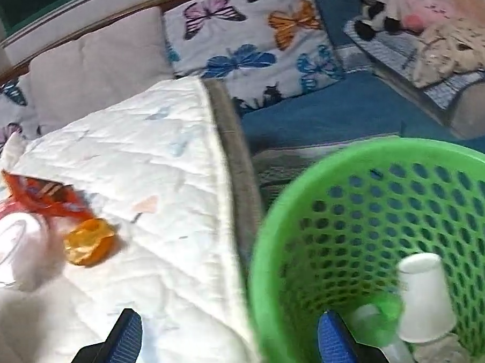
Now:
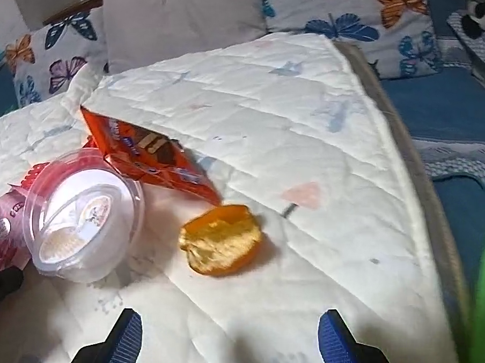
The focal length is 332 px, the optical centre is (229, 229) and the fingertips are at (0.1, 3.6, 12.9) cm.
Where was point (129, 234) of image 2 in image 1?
[38, 252]
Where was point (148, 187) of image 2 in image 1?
[51, 219]
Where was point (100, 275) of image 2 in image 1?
[20, 282]
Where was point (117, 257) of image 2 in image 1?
[30, 268]
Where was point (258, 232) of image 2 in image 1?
[110, 233]
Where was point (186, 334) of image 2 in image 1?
[71, 305]
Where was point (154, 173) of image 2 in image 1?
[47, 208]
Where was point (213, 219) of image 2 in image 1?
[80, 229]
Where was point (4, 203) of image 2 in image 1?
out of view
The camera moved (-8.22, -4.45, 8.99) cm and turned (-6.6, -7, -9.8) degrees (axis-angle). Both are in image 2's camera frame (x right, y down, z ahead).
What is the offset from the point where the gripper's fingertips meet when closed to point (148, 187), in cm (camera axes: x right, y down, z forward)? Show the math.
In image 1: (51, 219)
Lens distortion: too large to triangulate
Depth by eye: about 26.3 cm
Right of the camera: about -6.6 cm
Down from the camera: about -3.5 cm
Offset = (right, down, depth) - fingertips = (-6.6, -3.5, 26.3) - (0.1, 3.6, 12.9) = (-6.7, -7.1, 13.4) cm
Between the fingers? no
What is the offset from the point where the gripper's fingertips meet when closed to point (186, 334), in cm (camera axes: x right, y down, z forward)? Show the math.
In image 1: (71, 305)
Lens distortion: significant, but it mostly cancels in the depth
With the camera's turn undone = (71, 305) rotated by (6.6, 7, 9.8) degrees = (113, 240)
Shift in y = 240 - 334 = -94 px
Pixels from centre = 240 - 229 = 11 px
Depth = (focal length * move down - pixels from centre * move ahead) / shift = (332 * (-4.45) - 11 * 8.99) / (-94) = (-1477.4 - 98.89) / (-94) = -1576.29 / (-94) = 16.8 cm
Right of the camera: about -2.3 cm
Down from the camera: about 5.5 cm
Offset = (right, down, depth) - fingertips = (-2.3, 5.5, 16.8) - (0.1, 3.6, 12.9) = (-2.4, 1.9, 3.9) cm
Between the fingers? no
